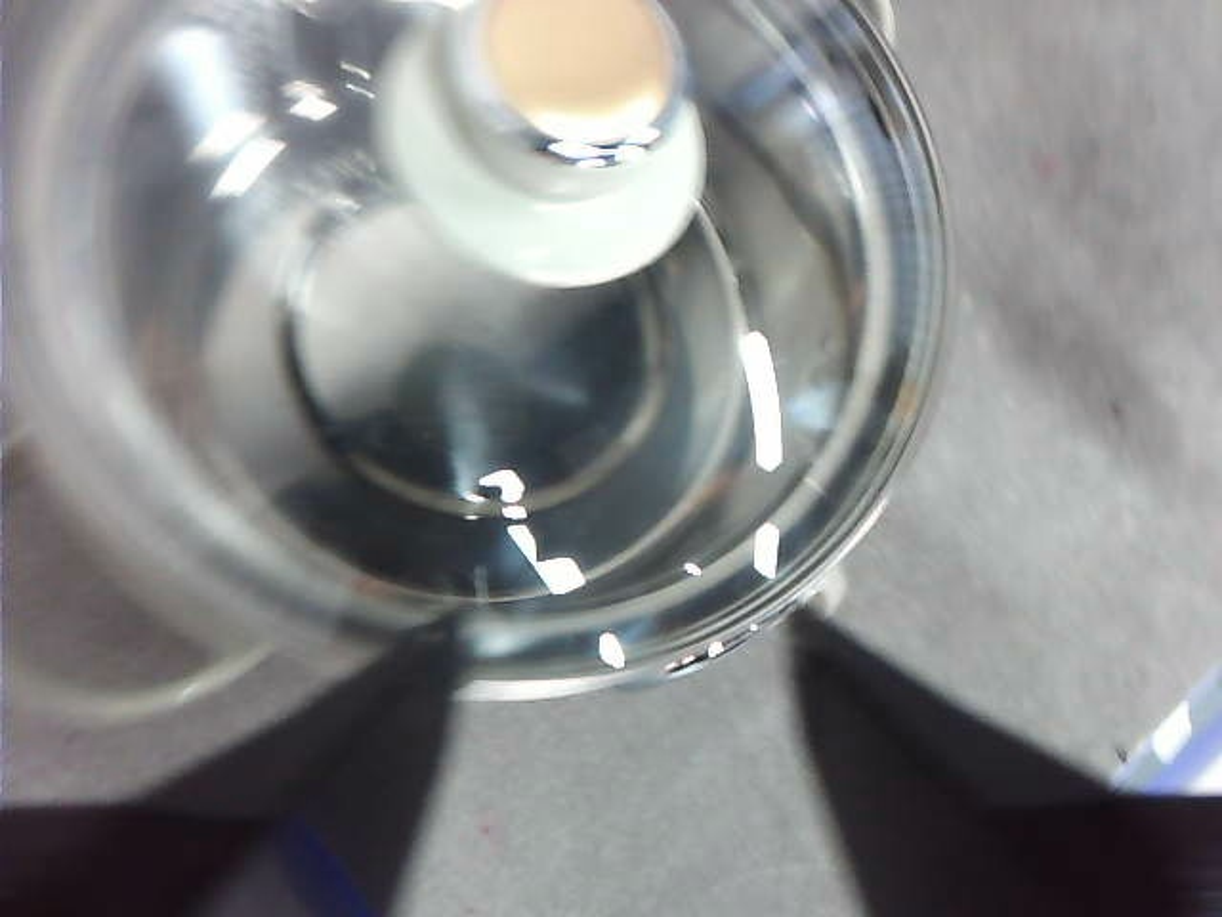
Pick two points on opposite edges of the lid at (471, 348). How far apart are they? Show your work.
Real size ≈ 22.4 cm
Endpoints: (16, 348), (936, 348)
Apparent size = 936 - 16 = 920 px
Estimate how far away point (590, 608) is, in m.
0.211
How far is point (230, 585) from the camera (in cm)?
18.6
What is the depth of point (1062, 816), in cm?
6.6
